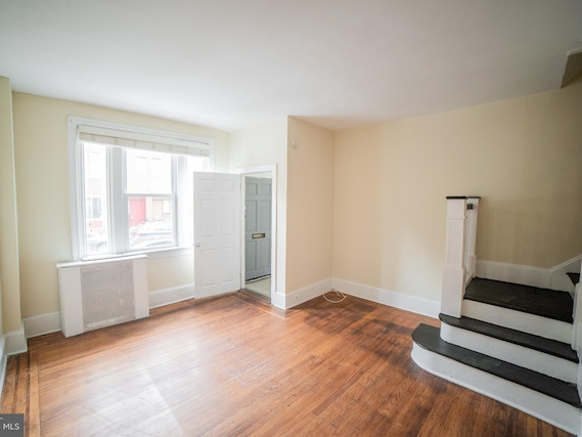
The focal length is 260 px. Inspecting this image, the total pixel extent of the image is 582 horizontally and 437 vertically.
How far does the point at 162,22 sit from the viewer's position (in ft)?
5.54

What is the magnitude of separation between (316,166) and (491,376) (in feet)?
10.4

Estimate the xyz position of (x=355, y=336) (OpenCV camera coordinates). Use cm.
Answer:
(75, 139, 309)

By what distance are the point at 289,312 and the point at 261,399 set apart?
164 centimetres

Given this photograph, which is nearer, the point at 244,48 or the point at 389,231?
the point at 244,48

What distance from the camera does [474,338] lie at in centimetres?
249

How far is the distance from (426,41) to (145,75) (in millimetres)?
2427

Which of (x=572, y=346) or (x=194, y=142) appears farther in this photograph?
(x=194, y=142)

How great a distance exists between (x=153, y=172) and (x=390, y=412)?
402 cm

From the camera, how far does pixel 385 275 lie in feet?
13.3

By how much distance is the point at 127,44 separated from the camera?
1.92 metres

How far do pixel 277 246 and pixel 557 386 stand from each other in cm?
298

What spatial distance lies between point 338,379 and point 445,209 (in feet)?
8.32

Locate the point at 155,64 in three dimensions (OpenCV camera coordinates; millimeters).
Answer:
(-1202, -1360, 2246)

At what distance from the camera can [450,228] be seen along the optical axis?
2.62 metres

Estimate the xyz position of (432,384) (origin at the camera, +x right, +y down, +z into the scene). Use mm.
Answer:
(1226, 1449, 2322)

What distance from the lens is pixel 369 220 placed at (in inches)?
165

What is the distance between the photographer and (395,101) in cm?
313

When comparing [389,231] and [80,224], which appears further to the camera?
[389,231]

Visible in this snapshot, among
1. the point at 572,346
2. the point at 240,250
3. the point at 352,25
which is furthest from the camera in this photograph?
the point at 240,250

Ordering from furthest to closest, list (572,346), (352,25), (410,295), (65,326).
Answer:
(410,295) > (65,326) > (572,346) > (352,25)

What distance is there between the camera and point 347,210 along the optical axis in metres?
4.44

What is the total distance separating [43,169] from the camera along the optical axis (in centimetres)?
292
